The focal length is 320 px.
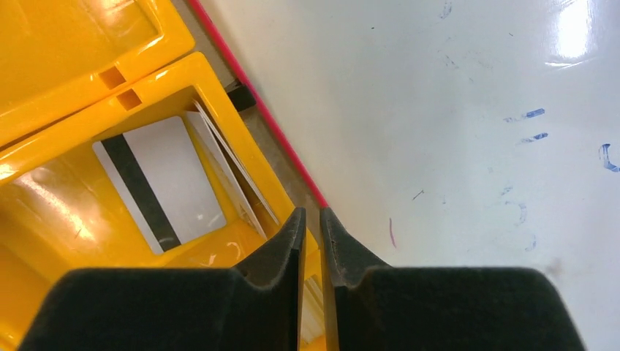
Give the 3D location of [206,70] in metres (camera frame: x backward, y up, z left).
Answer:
(-0.133, 0.046, 0.046)

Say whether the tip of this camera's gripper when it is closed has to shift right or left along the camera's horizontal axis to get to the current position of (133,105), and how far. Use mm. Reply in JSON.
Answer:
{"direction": "left", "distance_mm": 72}

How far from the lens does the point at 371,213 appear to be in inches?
8.57

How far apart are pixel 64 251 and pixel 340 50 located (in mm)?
208

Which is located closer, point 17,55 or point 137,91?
point 137,91

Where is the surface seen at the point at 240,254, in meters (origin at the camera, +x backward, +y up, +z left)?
(-0.210, -0.049, 0.050)

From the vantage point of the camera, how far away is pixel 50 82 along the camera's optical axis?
6.82 inches

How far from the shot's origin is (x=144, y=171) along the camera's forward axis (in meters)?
0.203

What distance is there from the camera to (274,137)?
0.690ft

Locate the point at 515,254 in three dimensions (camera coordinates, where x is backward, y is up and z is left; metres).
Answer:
(-0.199, -0.046, -0.126)

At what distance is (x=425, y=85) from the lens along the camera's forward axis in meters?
0.155

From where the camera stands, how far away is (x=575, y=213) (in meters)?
0.170

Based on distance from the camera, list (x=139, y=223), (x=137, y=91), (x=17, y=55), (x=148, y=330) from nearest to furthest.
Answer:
1. (x=148, y=330)
2. (x=137, y=91)
3. (x=17, y=55)
4. (x=139, y=223)

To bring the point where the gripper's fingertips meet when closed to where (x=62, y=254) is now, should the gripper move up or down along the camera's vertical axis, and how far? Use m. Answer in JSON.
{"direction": "down", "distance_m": 0.032}

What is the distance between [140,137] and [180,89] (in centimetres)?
8.4

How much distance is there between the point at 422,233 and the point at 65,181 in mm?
227

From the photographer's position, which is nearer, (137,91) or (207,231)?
(137,91)

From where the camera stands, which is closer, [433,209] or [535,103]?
[535,103]

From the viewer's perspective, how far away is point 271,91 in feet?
0.605

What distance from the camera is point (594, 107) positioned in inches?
5.41

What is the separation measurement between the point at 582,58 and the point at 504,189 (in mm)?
72

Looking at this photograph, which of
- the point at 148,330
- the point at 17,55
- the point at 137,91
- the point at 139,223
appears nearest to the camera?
the point at 148,330

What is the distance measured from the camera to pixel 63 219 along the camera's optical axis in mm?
195

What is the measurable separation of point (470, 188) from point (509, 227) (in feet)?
0.122

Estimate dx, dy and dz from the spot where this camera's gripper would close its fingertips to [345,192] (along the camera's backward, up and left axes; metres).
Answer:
(-0.064, 0.007, -0.021)

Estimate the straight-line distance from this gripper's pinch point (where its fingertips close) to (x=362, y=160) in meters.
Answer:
0.060

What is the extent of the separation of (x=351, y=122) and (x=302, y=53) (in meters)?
0.045
